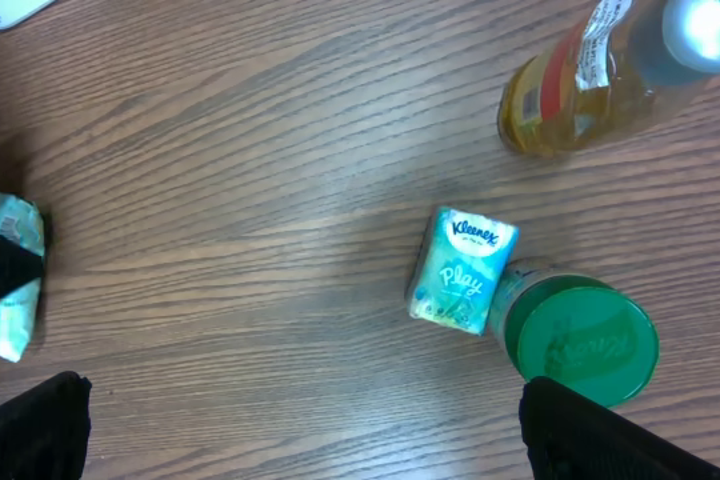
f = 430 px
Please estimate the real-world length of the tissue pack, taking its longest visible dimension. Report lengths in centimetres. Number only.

7.5

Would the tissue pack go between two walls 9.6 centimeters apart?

yes

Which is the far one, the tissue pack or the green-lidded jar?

tissue pack

